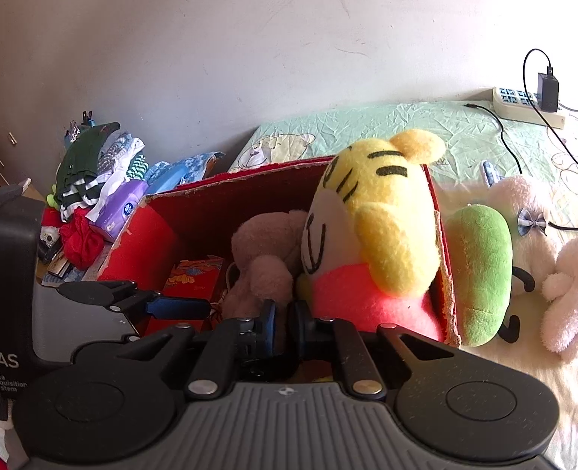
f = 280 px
Q1. How far is pixel (457,26) away from pixel (438,295), in centimetres? Digits only.
A1. 53.7

Q2. Pixel (490,343) is how far from the camera, in centimetres? Digits only.
A2. 19.0

Q3. Range to pixel (457,26), in centimetres? Digits only.
A3. 34.3

Q4. Distance of pixel (112,301) from the lens, in centimetres? Digits only.
A4. 15.1

Q5. how far apart pixel (490,343) and pixel (112,301)
In centimetres, please. Digits only.
A5. 30.3

Q6. Distance of pixel (468,304) from the lens, in centimetres? Digits only.
A6. 16.9

Q7. what depth is pixel (438,295) at
In centimetres, please. Digits only.
A7. 12.5

